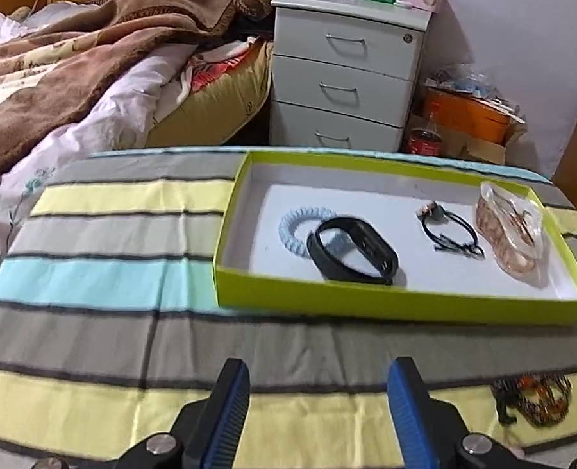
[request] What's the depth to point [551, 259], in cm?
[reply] Depth: 29.3 centimeters.
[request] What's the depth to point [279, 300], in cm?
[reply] Depth: 24.1 centimeters.
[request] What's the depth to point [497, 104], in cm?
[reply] Depth: 114.7 centimeters.
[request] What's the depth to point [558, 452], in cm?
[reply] Depth: 17.4 centimeters.
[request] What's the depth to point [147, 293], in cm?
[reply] Depth: 25.6 centimeters.
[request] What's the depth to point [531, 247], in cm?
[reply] Depth: 26.7 centimeters.
